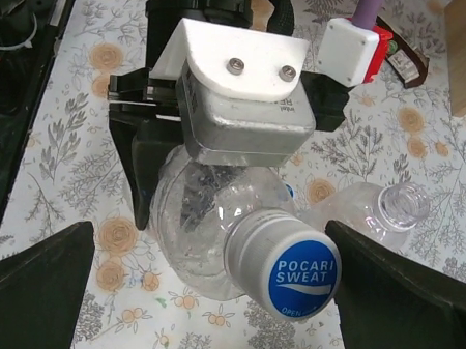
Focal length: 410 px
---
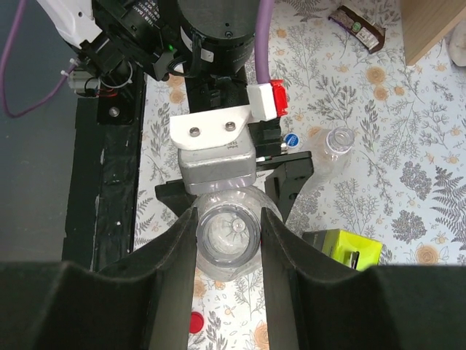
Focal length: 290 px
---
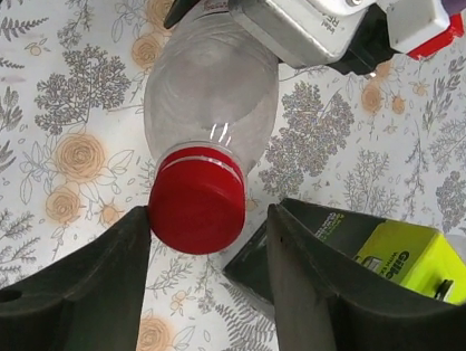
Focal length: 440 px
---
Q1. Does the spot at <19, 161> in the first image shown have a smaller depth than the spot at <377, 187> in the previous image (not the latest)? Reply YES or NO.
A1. YES

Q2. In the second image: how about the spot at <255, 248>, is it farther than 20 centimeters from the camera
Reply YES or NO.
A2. NO

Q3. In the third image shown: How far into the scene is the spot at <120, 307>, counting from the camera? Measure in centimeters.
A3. 10.1 centimeters

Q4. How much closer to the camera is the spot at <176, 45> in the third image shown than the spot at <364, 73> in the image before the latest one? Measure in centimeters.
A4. 39.3 centimeters

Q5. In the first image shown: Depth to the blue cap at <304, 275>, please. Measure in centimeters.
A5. 12.2 centimeters

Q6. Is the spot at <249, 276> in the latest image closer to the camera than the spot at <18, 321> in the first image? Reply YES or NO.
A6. NO

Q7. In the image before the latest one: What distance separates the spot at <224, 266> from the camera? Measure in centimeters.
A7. 13.2 centimeters

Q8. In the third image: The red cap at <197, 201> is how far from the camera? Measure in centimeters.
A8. 13.2 centimeters

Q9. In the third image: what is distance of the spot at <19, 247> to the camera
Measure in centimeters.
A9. 34.0 centimeters

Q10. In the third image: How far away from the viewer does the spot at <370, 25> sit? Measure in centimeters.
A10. 15.9 centimeters

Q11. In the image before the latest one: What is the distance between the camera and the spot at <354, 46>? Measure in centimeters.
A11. 58.8 centimeters

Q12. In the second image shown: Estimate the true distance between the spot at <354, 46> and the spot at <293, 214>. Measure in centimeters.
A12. 37.5 centimeters

